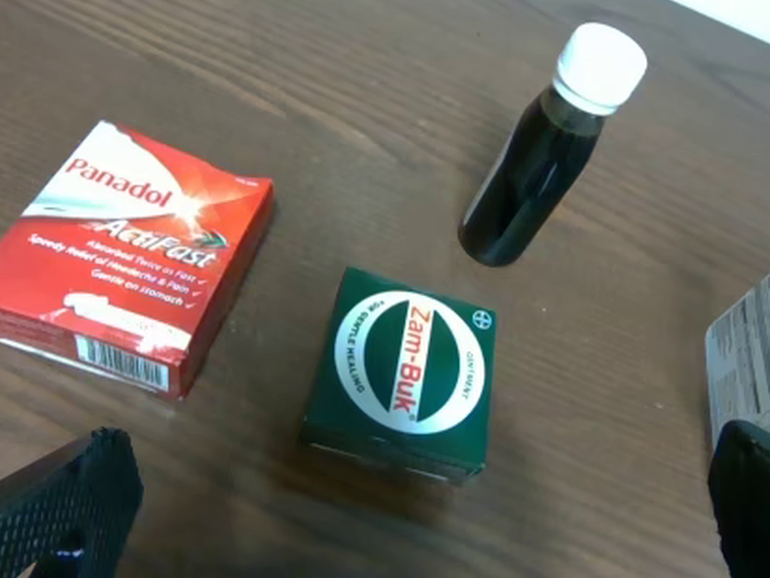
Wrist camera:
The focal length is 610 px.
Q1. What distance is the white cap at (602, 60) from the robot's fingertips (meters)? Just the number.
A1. 0.173

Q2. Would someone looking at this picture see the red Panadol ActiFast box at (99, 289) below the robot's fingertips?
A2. no

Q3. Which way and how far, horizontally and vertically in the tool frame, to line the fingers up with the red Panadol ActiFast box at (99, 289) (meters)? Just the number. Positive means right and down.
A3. [-0.098, 0.027]

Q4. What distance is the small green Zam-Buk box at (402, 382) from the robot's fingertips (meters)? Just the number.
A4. 0.116

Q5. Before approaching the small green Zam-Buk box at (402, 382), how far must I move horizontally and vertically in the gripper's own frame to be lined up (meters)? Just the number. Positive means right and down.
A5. [-0.001, 0.064]

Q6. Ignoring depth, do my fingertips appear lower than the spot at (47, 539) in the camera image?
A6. no

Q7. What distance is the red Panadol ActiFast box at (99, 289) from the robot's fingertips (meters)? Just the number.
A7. 0.140

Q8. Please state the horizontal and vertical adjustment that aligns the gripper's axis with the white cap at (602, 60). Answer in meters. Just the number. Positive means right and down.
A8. [0.070, -0.035]

